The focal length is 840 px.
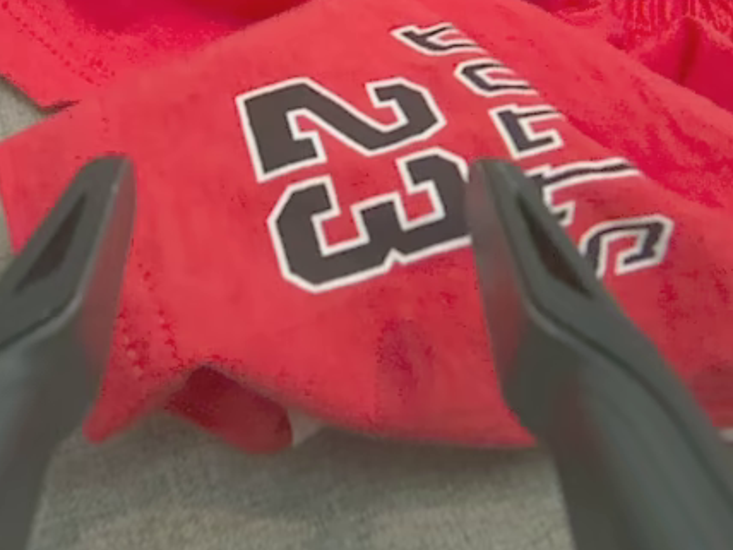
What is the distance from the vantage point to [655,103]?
7.12 inches

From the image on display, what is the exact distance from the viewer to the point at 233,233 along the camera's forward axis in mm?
141

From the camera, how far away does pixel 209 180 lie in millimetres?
145

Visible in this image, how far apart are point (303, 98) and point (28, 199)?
0.176 ft

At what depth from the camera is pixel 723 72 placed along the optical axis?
209mm

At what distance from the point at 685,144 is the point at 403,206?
71mm

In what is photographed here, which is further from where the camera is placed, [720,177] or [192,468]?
[720,177]

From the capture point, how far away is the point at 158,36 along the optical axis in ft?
0.59

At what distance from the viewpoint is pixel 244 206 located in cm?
14.3

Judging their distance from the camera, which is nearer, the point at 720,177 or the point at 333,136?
the point at 333,136

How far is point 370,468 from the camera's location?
0.502 ft

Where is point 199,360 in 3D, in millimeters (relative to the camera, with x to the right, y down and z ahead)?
(-26, 13, 130)

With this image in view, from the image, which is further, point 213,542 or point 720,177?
point 720,177

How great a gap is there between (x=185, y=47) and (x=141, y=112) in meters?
0.04

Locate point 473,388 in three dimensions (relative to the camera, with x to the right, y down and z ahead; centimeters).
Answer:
(1.6, 1.7, 13.6)

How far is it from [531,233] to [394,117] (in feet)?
0.20

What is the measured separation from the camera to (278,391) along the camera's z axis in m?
0.13

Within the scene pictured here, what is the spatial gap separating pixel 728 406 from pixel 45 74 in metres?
0.15

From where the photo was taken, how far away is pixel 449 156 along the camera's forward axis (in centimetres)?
15.1

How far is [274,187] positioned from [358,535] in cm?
5.9

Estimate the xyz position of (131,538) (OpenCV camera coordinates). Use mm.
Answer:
(-37, 41, 134)
